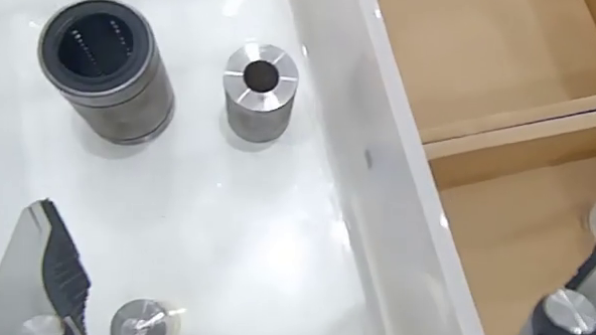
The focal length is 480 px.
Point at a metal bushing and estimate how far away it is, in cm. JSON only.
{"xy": [98, 54], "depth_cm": 25.3}
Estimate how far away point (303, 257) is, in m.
0.277
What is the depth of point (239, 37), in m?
0.306
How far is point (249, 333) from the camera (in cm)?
26.3
